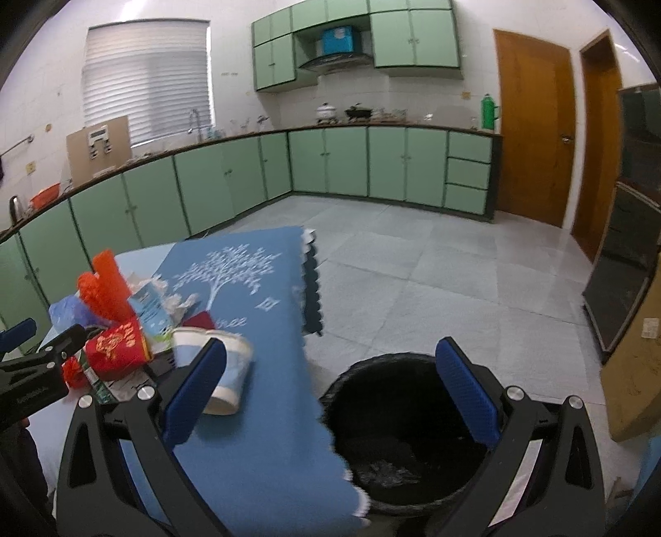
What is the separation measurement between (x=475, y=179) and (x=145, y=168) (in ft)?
8.255

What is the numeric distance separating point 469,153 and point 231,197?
205.8cm

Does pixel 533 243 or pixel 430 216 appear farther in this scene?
pixel 430 216

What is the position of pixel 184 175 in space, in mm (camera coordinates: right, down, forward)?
(-1125, -721, 1593)

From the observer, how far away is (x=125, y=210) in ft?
4.122

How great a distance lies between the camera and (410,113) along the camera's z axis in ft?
7.061

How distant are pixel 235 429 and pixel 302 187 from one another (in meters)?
2.727

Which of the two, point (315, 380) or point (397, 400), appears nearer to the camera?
point (397, 400)

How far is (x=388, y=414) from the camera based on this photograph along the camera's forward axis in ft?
1.703

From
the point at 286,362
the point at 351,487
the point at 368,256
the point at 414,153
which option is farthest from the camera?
the point at 414,153

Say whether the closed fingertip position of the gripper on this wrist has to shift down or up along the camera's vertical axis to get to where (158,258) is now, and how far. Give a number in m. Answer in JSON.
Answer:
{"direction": "up", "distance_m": 0.064}

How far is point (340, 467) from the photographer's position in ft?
0.558

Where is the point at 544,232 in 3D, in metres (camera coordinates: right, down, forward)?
(1.937, -0.342, 1.680)

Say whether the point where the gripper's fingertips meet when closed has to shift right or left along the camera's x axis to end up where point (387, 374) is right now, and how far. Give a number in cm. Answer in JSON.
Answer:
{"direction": "right", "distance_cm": 11.6}

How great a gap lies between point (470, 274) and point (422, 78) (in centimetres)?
206.4

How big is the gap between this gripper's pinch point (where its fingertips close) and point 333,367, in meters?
0.764

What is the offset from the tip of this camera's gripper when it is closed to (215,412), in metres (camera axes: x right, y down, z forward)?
(-0.103, 0.089, 0.050)

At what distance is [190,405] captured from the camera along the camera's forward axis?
2.77 inches

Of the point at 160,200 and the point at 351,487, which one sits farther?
the point at 160,200

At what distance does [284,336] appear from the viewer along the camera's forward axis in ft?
0.948

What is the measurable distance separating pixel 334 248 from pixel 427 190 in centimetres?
108.5

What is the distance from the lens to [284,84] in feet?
7.527

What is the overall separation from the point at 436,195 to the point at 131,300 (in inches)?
86.82

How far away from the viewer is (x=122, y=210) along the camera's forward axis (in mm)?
1238

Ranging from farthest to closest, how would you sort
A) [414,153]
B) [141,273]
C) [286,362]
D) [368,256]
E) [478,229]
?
[414,153] → [478,229] → [368,256] → [141,273] → [286,362]

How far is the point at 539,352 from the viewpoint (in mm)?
731

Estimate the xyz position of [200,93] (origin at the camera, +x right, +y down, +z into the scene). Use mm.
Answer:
(-1331, -1795, 1848)
